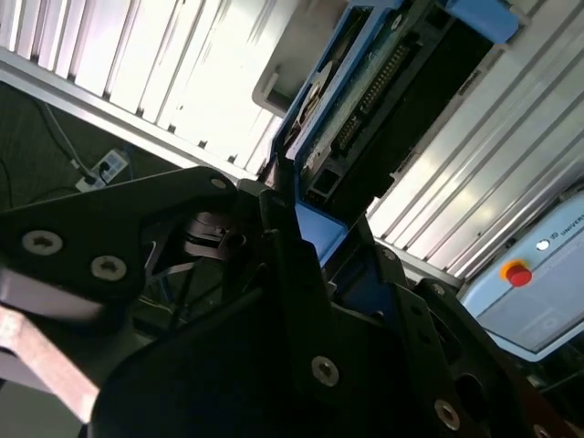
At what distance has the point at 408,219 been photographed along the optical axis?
505 millimetres

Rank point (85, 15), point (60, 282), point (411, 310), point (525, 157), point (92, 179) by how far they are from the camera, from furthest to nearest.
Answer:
point (92, 179) > point (525, 157) > point (85, 15) > point (411, 310) > point (60, 282)

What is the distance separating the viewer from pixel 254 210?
113 mm

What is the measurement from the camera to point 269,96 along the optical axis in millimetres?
385

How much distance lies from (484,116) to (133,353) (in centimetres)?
47.4

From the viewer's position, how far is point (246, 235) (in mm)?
109

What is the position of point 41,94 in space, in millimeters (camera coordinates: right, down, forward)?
(-285, -141, 411)

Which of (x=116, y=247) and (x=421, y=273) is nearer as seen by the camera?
(x=116, y=247)

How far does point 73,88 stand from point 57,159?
1113 mm

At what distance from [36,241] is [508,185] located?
0.54 m

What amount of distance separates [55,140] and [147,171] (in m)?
0.34

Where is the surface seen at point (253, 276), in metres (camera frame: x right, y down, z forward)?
(-0.009, 0.015, 0.093)

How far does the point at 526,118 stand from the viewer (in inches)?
17.00

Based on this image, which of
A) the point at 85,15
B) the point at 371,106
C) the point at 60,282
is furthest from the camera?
the point at 85,15

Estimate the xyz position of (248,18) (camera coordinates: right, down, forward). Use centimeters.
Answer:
(-4.3, -20.8, 37.6)

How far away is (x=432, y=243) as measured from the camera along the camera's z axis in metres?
0.53

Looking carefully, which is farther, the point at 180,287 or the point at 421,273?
the point at 180,287

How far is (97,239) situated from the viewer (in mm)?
71

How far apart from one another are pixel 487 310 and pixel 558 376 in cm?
181.4

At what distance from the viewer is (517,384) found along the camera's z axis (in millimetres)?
89

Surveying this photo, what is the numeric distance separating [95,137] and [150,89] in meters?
1.04

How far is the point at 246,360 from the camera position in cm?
6.7

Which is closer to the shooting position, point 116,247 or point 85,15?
point 116,247
